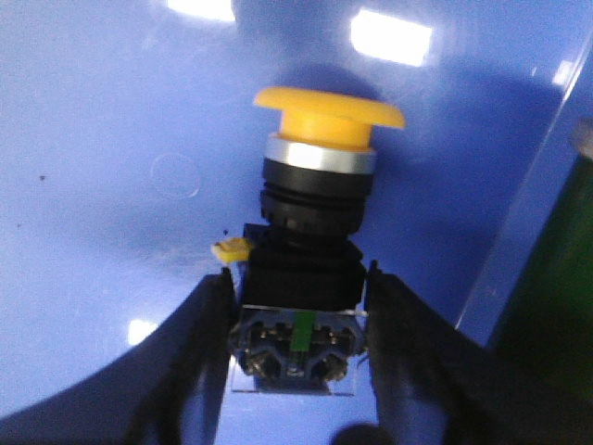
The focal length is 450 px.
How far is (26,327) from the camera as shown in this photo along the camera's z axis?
0.180 meters

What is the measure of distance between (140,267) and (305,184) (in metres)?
0.085

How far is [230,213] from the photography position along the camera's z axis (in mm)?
157

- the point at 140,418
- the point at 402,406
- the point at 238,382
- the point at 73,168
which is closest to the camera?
the point at 140,418

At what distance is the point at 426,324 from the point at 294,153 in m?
0.050

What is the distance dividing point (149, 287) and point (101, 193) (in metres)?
0.040

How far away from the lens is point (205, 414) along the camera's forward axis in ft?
0.318

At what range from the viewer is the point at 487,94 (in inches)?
5.43

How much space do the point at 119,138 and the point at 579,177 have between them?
0.422 feet

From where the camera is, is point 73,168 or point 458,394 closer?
point 458,394

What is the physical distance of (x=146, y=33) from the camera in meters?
0.135

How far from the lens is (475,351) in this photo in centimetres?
8.3

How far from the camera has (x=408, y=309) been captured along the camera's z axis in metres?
0.099

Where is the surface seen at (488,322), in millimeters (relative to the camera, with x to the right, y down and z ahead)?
(67, 42, 160)

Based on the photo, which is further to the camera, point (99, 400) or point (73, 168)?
point (73, 168)

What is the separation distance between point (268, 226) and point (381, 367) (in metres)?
0.048

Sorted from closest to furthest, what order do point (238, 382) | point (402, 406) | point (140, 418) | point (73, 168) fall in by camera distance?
point (140, 418), point (402, 406), point (238, 382), point (73, 168)

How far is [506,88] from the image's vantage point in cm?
13.7

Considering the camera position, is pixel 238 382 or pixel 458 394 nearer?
pixel 458 394

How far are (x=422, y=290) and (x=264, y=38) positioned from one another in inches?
4.02

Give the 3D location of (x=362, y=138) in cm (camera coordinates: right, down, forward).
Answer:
(1.7, -1.6, 11.8)

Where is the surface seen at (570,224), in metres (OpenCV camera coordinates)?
(0.056, 0.005, 0.094)

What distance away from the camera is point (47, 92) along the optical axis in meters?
0.143
